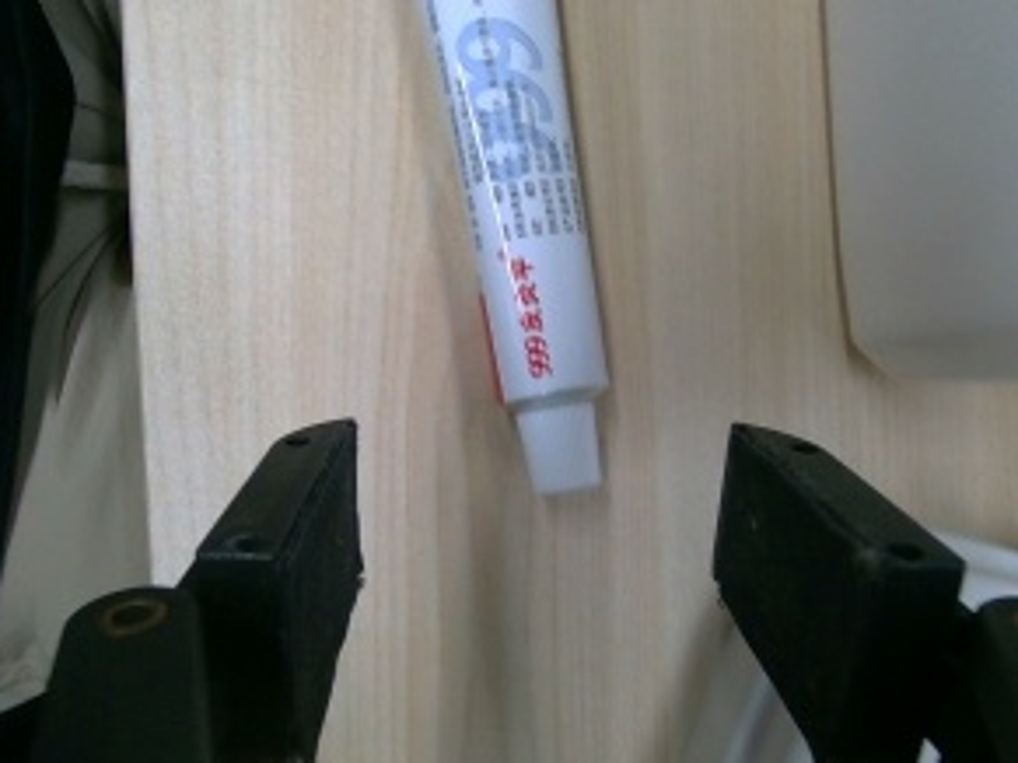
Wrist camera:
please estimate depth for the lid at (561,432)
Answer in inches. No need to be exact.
6 in or so.
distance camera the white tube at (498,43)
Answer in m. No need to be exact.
The camera is 0.14 m from the white tube at (498,43).
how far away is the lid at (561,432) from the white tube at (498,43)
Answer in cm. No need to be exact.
I get 7 cm.
